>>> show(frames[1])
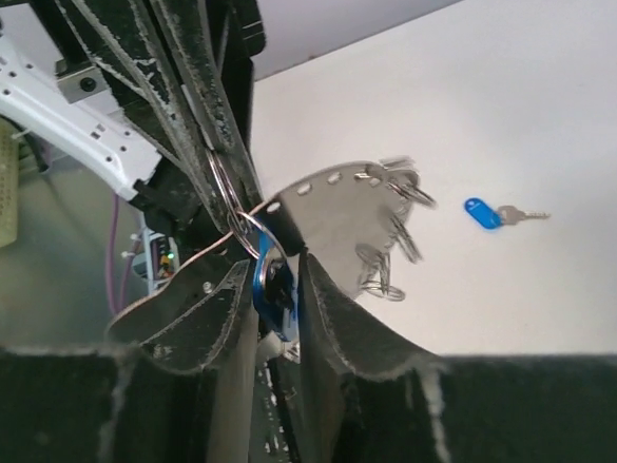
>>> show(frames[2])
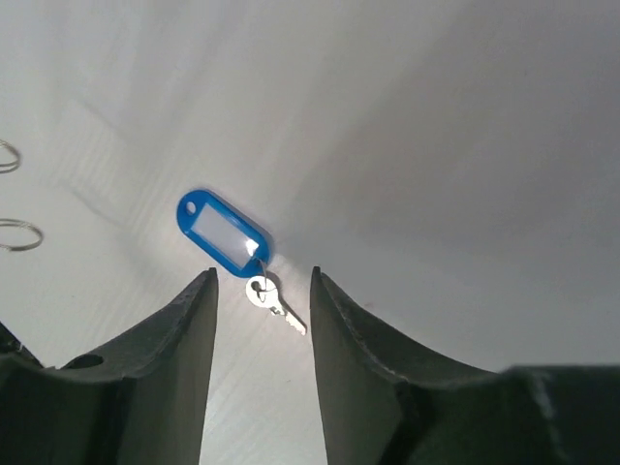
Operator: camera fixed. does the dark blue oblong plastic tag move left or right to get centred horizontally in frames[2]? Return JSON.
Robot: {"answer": "right"}
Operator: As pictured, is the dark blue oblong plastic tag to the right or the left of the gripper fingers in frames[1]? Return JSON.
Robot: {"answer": "right"}
